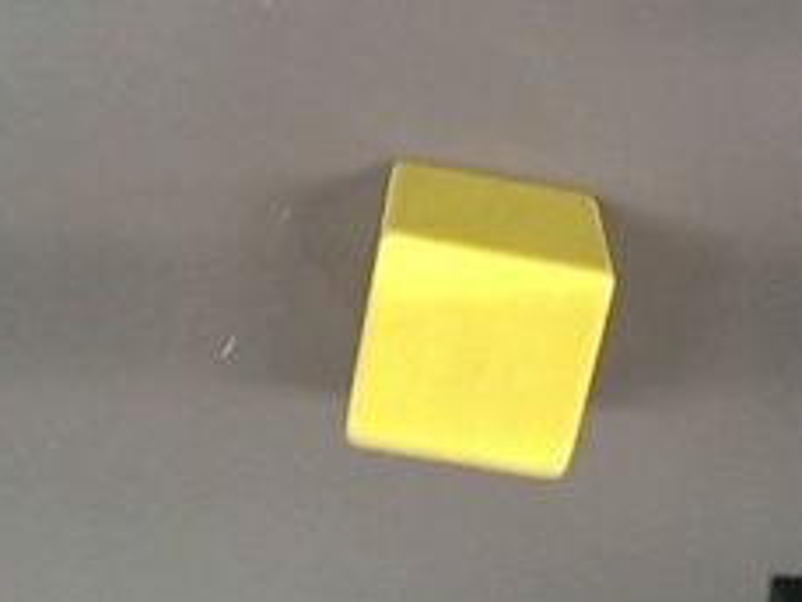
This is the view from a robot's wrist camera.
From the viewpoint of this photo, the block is 28.4 centimeters away.
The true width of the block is 4.9 centimeters.
